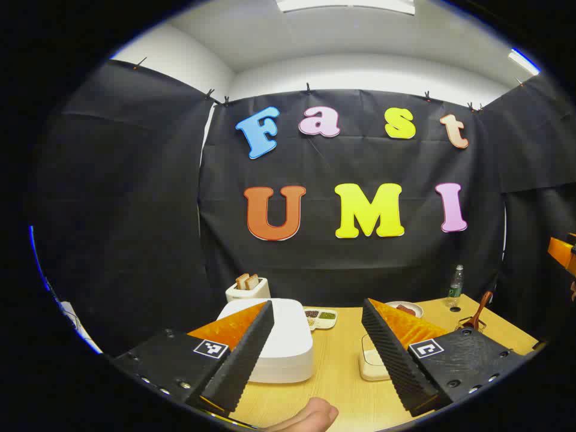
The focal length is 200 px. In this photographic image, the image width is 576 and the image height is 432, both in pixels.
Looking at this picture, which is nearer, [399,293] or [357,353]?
[357,353]

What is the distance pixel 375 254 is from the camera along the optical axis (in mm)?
808

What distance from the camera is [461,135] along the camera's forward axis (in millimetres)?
658

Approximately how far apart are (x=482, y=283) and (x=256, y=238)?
1.20 meters

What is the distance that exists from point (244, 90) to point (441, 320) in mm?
1749

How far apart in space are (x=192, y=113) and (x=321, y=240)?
41.70 inches

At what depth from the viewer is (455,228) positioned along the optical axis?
665 mm

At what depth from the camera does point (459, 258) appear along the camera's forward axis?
0.66 metres

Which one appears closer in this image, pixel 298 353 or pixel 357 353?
pixel 298 353

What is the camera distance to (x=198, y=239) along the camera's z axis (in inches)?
35.74

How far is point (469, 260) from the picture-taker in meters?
0.59

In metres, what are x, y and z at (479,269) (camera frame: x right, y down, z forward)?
(0.915, 0.308, 0.545)

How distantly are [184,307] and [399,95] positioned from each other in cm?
177.7

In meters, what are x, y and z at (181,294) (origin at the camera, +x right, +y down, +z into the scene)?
(-0.542, 0.420, 0.756)

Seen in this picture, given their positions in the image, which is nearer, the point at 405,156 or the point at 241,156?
the point at 405,156

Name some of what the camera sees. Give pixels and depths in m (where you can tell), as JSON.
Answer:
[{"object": "spoon", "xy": [475, 318]}, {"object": "toaster", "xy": [247, 289], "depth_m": 0.667}, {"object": "pale rice container", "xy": [372, 361]}, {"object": "divided tray", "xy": [320, 317], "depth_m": 0.652}, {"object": "wooden table", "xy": [337, 372]}, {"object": "white rice cooker", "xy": [277, 342], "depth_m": 0.317}]

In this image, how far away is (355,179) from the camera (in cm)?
85.7

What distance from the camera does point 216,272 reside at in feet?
3.07
